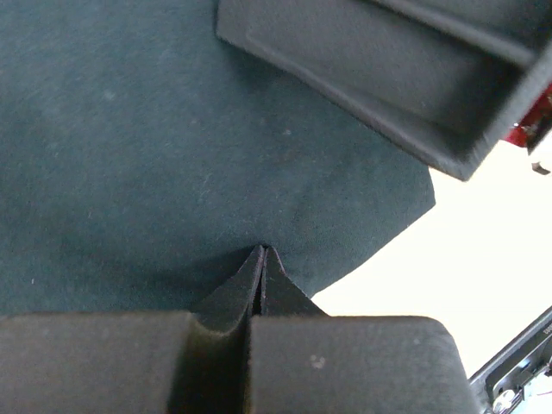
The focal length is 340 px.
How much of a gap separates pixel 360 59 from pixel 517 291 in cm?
30.1

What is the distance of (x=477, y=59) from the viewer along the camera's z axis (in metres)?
0.065

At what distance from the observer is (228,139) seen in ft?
0.414

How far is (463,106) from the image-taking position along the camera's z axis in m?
0.071

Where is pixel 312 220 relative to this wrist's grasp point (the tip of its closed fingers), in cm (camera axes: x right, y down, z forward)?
(2.2, -1.5, 0.2)

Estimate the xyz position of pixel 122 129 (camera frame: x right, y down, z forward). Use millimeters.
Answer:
(-52, -27, 112)

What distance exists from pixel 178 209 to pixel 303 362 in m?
0.108

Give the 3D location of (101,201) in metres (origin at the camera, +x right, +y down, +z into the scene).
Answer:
(-0.062, -0.003, 0.117)

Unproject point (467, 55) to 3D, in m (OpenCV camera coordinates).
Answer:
(0.037, -0.031, 0.066)

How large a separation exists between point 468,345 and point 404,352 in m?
0.313

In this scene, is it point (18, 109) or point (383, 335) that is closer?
point (383, 335)

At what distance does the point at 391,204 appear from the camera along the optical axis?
0.170 meters

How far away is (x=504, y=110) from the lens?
6.2 centimetres

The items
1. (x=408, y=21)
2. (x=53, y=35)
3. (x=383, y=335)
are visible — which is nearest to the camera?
(x=383, y=335)

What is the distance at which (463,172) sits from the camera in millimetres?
67

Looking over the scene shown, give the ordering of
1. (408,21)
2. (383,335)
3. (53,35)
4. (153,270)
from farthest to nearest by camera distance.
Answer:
(153,270), (53,35), (408,21), (383,335)

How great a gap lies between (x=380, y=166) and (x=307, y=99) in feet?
0.167

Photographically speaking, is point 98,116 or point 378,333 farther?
point 98,116

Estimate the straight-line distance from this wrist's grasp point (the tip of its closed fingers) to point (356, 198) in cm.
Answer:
5.1

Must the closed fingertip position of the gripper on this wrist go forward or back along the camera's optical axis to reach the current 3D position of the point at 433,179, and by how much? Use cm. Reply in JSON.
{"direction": "forward", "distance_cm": 4.8}

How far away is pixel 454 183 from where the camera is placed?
206 millimetres

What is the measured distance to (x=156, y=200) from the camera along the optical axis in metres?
0.125

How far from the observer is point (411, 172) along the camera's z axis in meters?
0.170

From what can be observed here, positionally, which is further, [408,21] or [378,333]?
[408,21]

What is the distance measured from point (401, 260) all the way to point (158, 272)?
14.5 cm

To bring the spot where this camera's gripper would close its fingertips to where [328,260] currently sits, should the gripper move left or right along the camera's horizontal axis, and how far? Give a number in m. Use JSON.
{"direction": "right", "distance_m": 0.031}

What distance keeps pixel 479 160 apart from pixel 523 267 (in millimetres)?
277
